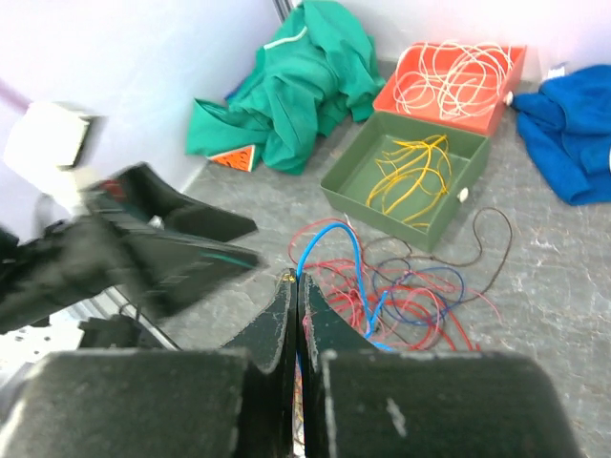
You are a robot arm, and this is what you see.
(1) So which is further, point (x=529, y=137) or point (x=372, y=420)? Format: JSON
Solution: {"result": "point (x=529, y=137)"}
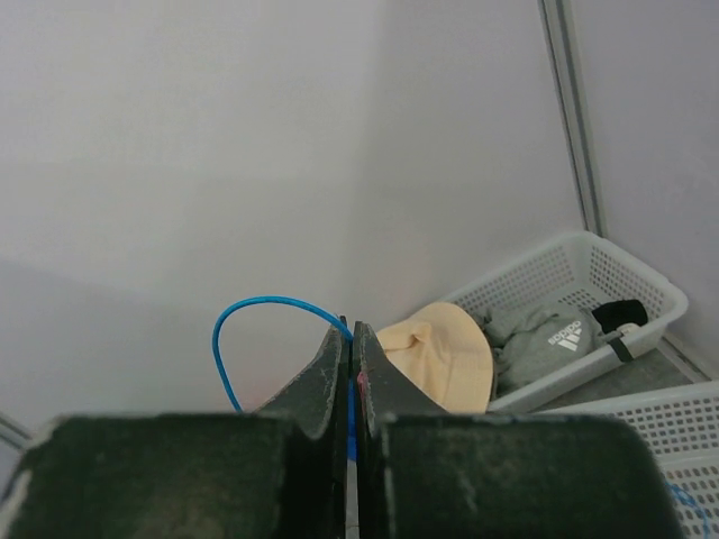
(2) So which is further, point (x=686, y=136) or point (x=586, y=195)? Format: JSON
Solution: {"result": "point (x=586, y=195)"}
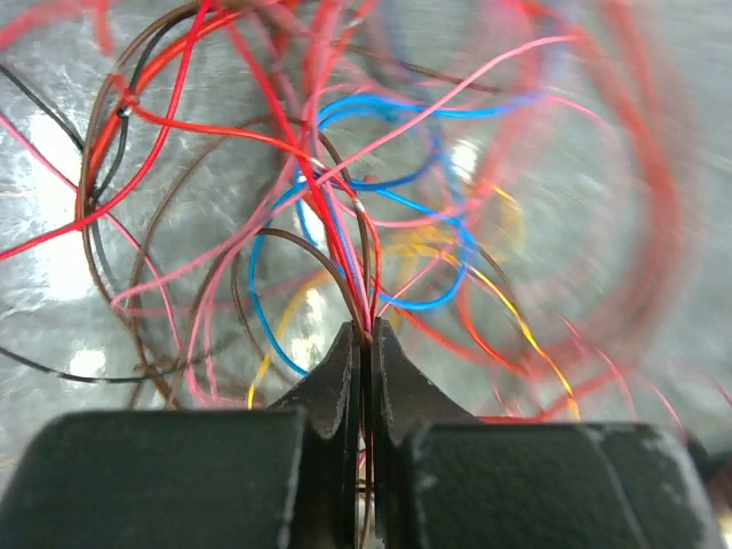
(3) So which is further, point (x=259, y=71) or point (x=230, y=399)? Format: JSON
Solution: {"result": "point (x=230, y=399)"}
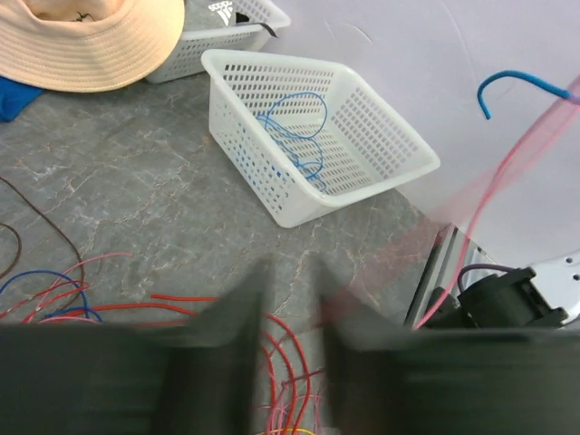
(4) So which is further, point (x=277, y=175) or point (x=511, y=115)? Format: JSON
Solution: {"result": "point (x=511, y=115)"}
